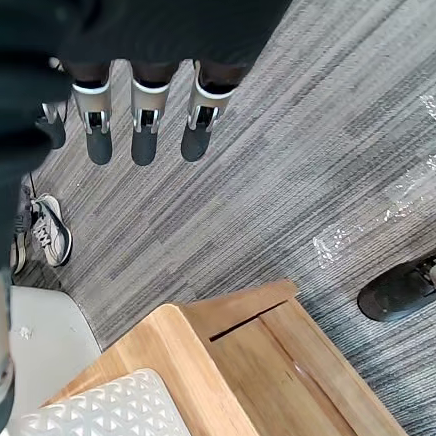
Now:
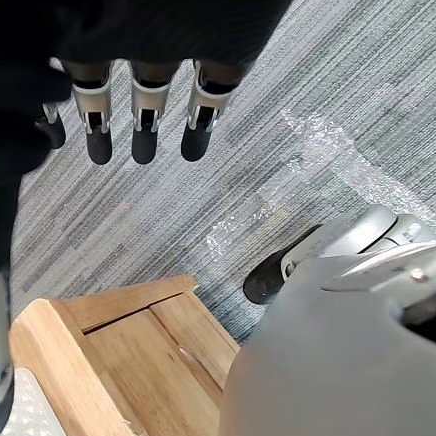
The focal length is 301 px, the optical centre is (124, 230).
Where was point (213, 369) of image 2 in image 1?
[330, 390]
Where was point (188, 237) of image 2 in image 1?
[290, 238]
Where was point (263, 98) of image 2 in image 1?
[397, 82]
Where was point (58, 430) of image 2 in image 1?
out of view
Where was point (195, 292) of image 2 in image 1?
[297, 299]
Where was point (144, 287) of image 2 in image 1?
[251, 293]
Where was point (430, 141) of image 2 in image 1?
out of view
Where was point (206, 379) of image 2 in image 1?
[325, 402]
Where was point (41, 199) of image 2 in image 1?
[130, 192]
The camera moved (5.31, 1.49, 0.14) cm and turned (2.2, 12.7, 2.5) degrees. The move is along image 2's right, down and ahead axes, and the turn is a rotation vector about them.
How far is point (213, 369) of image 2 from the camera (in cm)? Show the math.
In image 1: (330, 390)
Lens distortion: small
Corrected for the turn = (330, 390) rotated by (-2.2, -12.7, -2.5) degrees = (253, 379)
Disparity in x = 253 - 213 = 40 px
Pixels from centre = 253 - 124 = 129 px
Depth = (focal length * move right - pixels from centre * move ahead) / disparity = (301 * 5.31 - 129 * 0.14) / 40 = (1598.31 - 18.06) / 40 = 1580.25 / 40 = 39.5 cm
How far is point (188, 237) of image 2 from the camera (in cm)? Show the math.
In image 1: (290, 238)
Lens distortion: small
Corrected for the turn = (290, 238) rotated by (-2.2, -12.7, -2.5) degrees = (212, 243)
Disparity in x = 212 - 188 = 24 px
Pixels from centre = 212 - 124 = 88 px
Depth = (focal length * move right - pixels from centre * move ahead) / disparity = (301 * 5.31 - 88 * 0.14) / 24 = (1598.31 - 12.32) / 24 = 1585.99 / 24 = 66.1 cm
